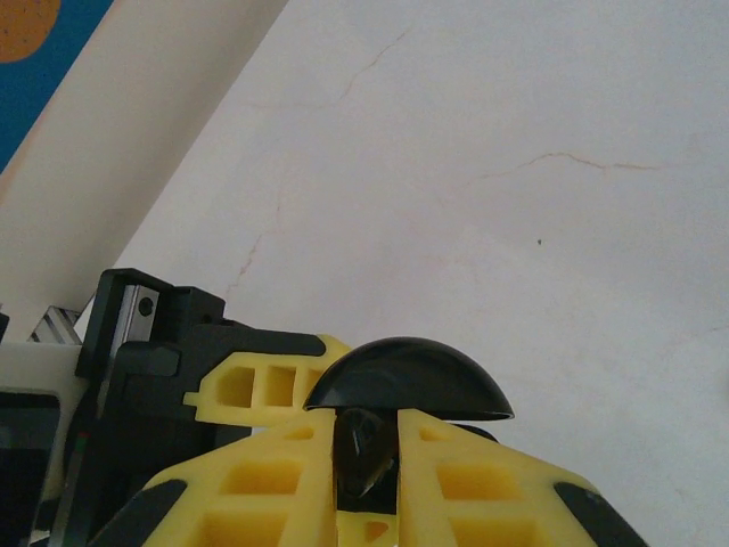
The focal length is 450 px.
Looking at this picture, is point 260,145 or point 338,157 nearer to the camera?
point 338,157

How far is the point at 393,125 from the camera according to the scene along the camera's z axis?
0.41 metres

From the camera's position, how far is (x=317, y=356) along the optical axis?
0.12 m

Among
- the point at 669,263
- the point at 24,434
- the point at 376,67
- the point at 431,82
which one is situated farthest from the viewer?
the point at 376,67

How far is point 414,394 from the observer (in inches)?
3.72

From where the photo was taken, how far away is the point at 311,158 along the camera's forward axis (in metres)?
0.45

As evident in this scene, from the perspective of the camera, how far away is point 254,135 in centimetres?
50.5

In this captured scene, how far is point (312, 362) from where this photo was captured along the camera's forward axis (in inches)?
4.83

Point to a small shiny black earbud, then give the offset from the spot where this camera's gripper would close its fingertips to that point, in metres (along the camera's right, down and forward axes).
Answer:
(365, 447), offset (-0.001, 0.002, -0.003)

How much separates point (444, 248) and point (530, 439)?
0.15m

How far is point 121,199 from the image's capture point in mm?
597

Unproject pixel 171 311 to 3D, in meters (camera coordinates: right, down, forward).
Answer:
(-0.065, 0.013, 0.152)

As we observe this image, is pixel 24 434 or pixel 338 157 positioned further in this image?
pixel 338 157

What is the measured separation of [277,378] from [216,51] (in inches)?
23.80

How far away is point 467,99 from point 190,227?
32.6cm

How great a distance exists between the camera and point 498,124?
360mm

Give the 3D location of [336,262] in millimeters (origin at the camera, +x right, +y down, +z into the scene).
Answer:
(-22, -10, 394)

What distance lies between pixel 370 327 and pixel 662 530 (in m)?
0.22
